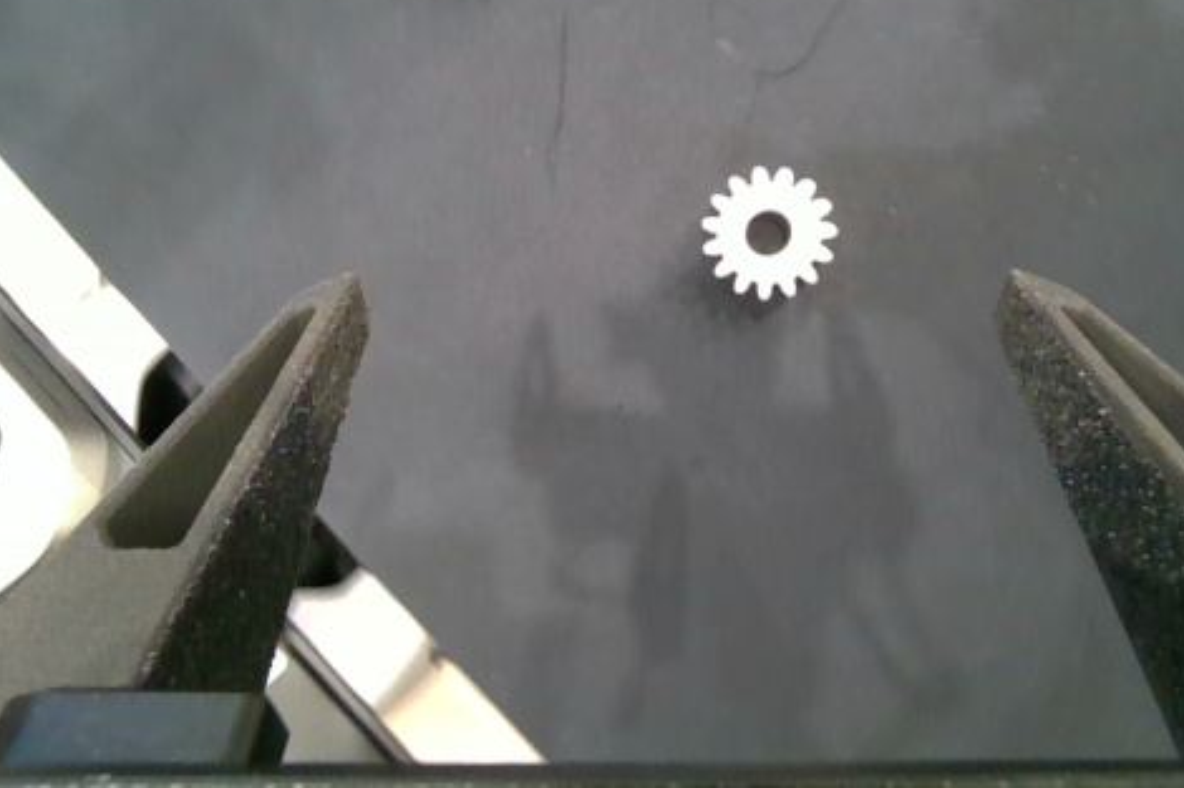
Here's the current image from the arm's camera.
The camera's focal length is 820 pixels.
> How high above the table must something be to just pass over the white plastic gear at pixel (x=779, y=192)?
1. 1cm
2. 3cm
2
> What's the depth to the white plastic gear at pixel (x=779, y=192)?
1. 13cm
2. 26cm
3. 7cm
2
